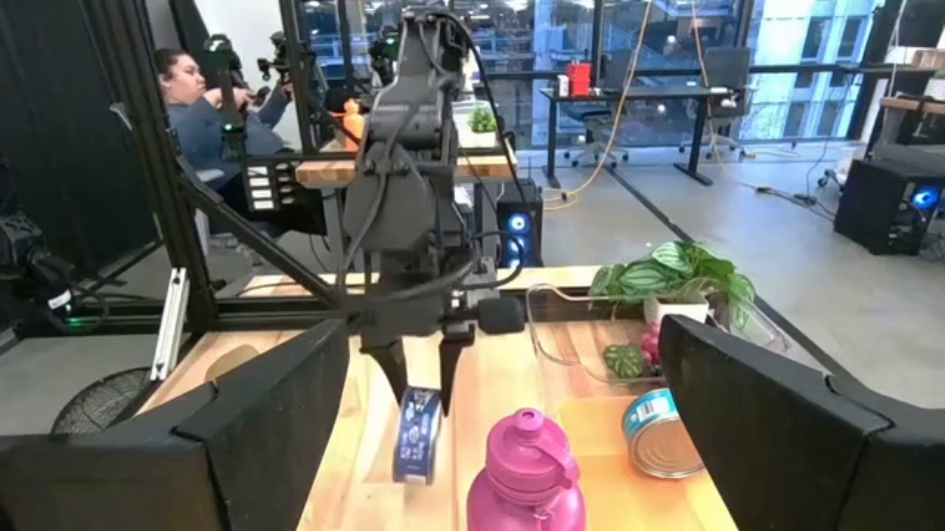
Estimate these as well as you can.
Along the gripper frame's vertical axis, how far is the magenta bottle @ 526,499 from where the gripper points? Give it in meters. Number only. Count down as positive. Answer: 0.153
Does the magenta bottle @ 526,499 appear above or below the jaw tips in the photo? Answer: below
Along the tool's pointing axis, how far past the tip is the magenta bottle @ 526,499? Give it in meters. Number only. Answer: 0.098
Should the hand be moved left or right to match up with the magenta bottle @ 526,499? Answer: right
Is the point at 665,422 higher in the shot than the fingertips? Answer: no
